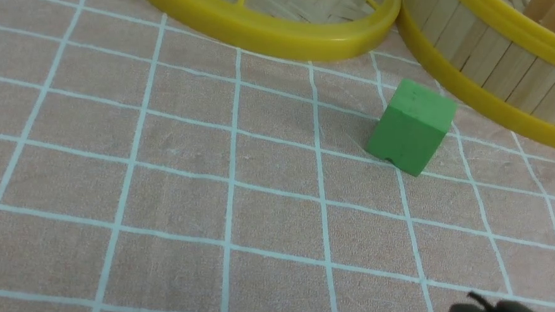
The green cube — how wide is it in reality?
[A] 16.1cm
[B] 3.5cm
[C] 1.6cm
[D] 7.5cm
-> B
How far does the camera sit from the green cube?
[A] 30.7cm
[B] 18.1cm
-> A
